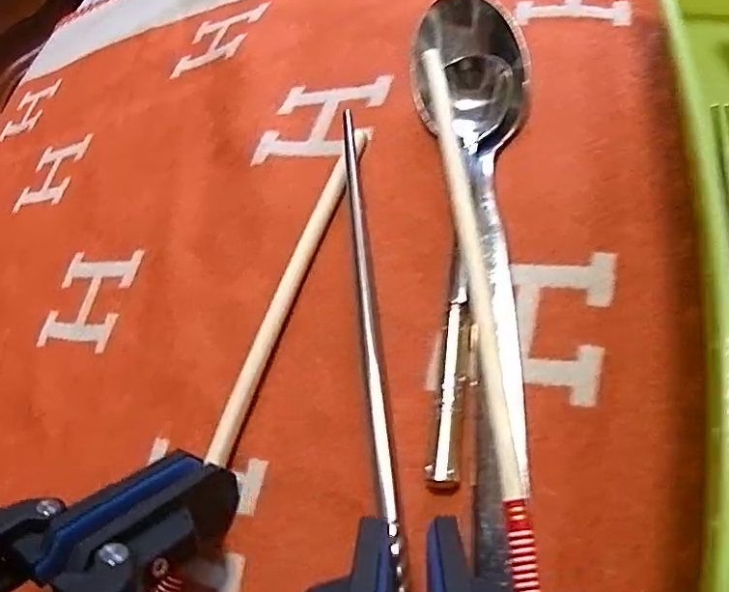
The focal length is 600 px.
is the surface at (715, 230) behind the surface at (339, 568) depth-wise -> nope
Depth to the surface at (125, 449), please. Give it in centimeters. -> approx. 18.7 centimetres
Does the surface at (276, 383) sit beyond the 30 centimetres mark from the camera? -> nope
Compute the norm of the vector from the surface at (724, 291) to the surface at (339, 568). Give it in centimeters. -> approx. 11.4 centimetres
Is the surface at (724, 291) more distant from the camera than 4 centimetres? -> yep
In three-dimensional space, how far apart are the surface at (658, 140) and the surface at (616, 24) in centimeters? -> approx. 6.2 centimetres
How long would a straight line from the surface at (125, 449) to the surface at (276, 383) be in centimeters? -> approx. 6.3 centimetres
